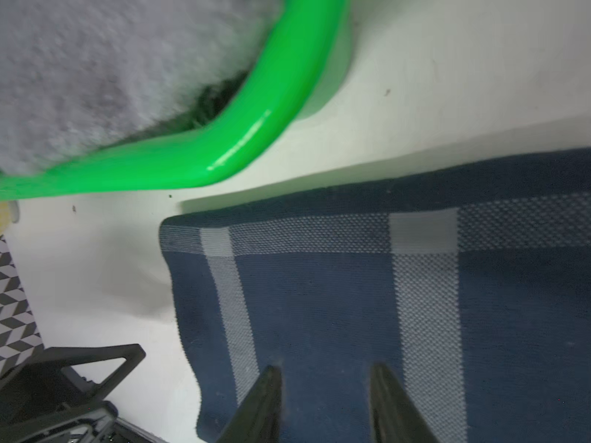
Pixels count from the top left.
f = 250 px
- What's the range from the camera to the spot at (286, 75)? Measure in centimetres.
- around 6.2 cm
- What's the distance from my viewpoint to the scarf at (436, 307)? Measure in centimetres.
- around 13.3 cm
